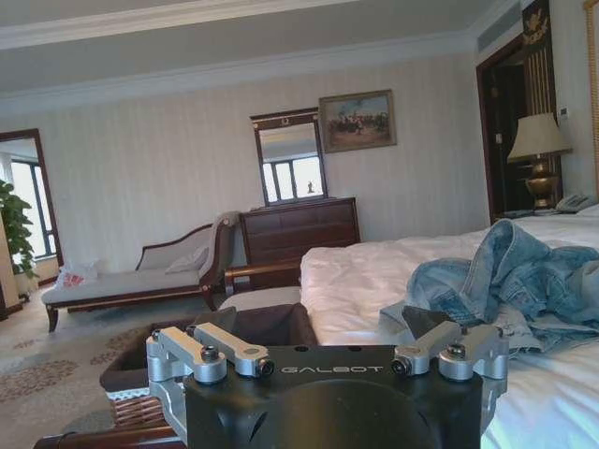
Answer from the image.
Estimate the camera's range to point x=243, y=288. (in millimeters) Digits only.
3802
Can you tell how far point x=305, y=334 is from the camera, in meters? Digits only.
0.851
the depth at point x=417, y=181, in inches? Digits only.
163.7
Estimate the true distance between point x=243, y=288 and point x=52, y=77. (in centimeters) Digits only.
283.8
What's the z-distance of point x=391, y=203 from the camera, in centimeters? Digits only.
416.9
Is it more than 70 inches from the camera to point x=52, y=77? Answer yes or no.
yes
